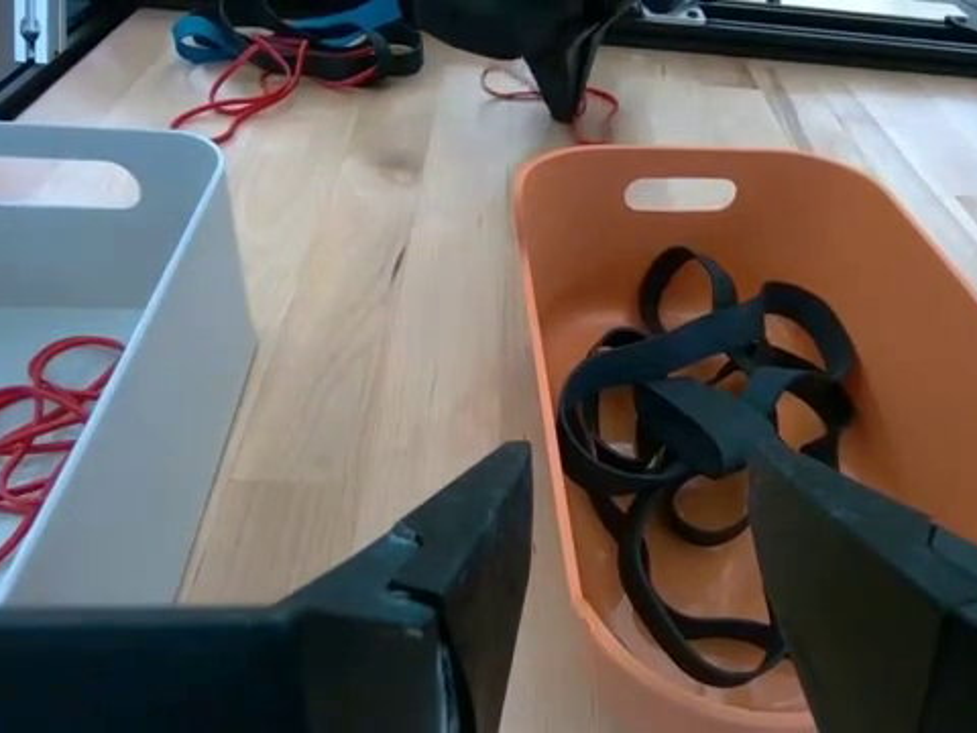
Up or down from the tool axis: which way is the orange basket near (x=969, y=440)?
down

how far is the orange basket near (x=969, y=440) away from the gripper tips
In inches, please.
6.1

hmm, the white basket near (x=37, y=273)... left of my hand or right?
left

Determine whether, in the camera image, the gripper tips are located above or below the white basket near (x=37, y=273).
below

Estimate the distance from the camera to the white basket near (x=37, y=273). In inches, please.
10.2

